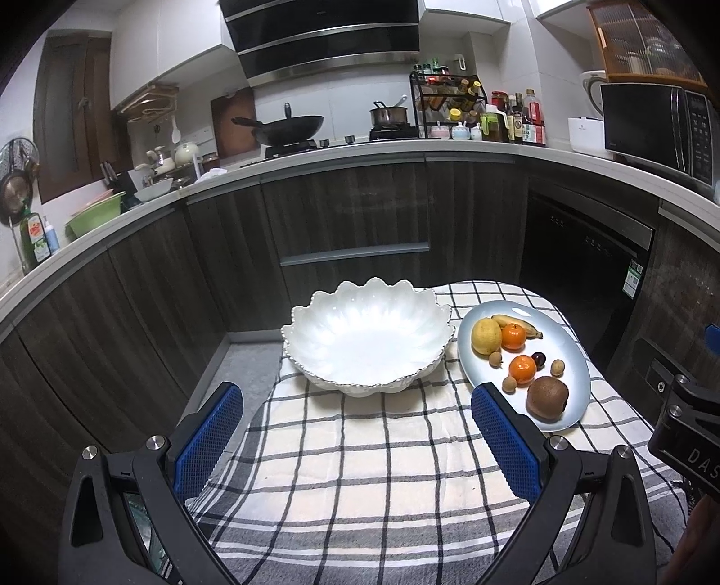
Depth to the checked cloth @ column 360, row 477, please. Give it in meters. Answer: 0.294
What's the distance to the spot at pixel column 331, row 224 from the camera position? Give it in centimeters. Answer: 99.9
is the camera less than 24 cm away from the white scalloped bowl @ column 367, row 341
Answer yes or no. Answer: No
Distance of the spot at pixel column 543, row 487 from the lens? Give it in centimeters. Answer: 4.8
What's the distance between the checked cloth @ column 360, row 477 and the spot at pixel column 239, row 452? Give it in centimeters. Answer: 17.7
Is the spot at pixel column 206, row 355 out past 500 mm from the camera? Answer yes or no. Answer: Yes
